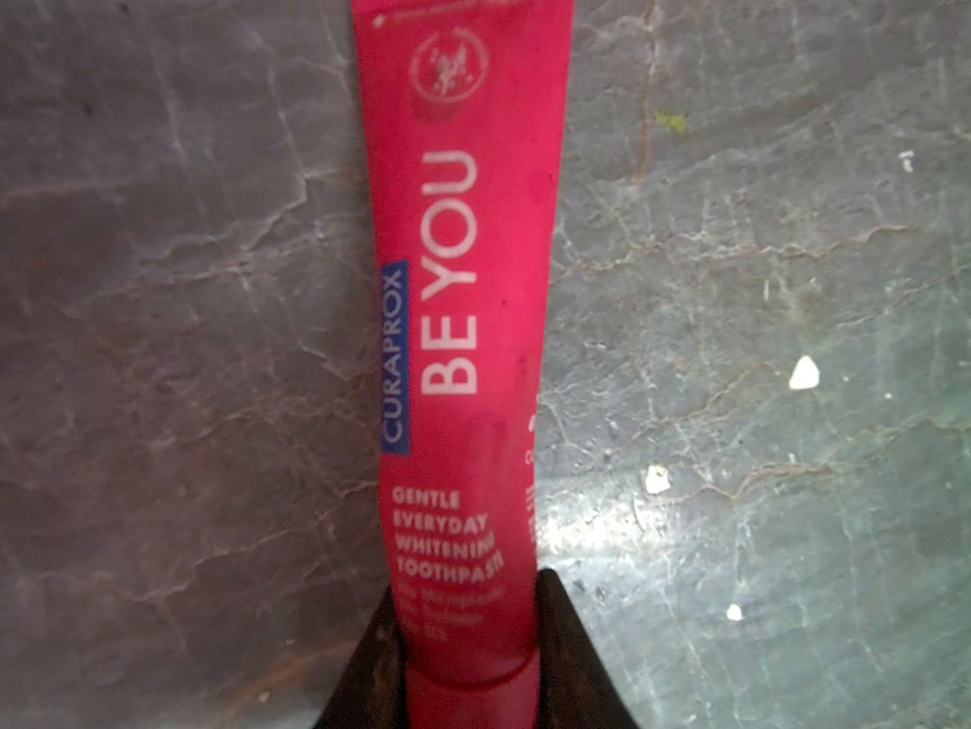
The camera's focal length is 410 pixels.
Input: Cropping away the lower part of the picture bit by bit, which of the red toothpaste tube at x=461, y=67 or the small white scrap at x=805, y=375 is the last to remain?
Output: the red toothpaste tube
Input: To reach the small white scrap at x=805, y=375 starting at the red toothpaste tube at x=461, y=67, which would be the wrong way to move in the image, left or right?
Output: left
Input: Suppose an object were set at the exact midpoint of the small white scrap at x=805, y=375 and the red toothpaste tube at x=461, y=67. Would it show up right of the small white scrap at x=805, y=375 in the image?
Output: no
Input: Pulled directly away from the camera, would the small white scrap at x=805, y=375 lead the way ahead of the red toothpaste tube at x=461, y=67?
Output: yes
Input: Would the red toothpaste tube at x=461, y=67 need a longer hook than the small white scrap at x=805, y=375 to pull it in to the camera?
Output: no
